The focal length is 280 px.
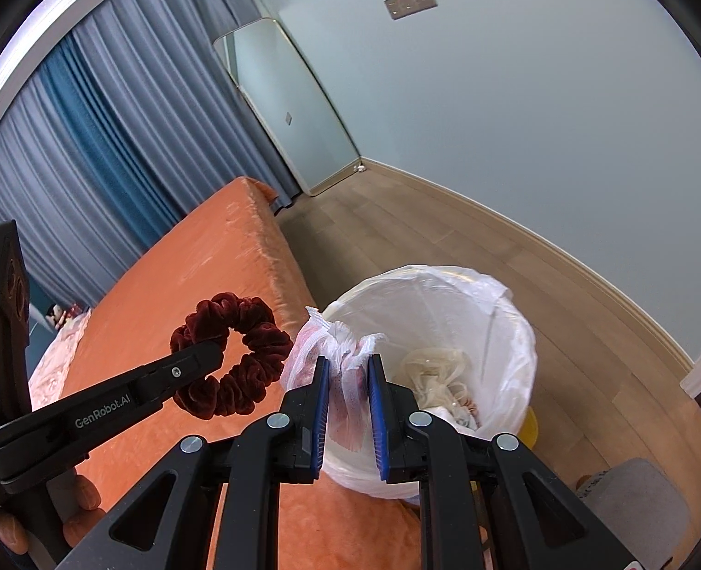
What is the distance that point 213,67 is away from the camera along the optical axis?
1304 mm

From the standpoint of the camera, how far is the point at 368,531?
198 millimetres

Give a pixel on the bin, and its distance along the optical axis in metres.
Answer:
(494, 308), 0.273 metres

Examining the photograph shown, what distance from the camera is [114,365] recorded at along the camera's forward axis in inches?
24.84

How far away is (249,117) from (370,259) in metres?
1.330

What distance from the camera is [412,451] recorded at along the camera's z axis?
6.6 centimetres

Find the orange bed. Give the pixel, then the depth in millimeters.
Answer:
[172, 280], 800 millimeters

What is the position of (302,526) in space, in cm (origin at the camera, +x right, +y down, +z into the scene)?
(-4.7, 23.5, 20.2)

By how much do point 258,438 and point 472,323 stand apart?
1.036 feet

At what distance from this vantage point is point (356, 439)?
12.4cm

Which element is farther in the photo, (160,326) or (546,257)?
(546,257)

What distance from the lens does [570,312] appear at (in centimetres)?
67.9

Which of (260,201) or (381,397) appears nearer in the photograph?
(381,397)

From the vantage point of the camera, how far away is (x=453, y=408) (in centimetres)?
37.7

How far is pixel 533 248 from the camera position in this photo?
87.0cm

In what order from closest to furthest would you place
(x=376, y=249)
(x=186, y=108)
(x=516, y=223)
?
(x=516, y=223)
(x=376, y=249)
(x=186, y=108)

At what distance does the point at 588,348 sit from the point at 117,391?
3.031 feet

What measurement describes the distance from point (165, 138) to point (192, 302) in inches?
60.56

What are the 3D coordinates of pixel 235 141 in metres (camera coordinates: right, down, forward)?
(-0.767, -0.966, 1.637)
